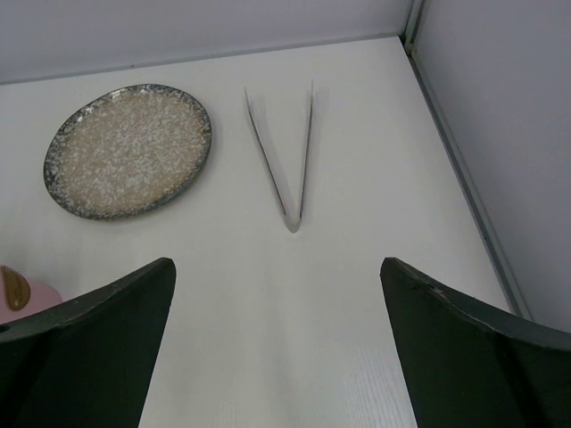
The speckled grey round plate: how wide, in millimeters? Answer: 274
